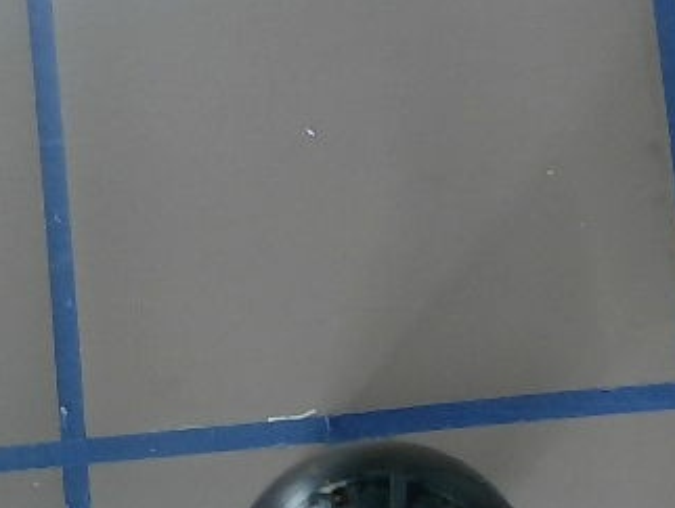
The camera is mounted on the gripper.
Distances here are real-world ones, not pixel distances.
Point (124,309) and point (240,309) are 4.5 cm apart.
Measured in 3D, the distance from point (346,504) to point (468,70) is 22.3 cm.
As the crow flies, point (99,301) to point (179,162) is 6.3 cm.
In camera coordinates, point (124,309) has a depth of 37.2 cm.
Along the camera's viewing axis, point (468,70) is 38.3 cm out.
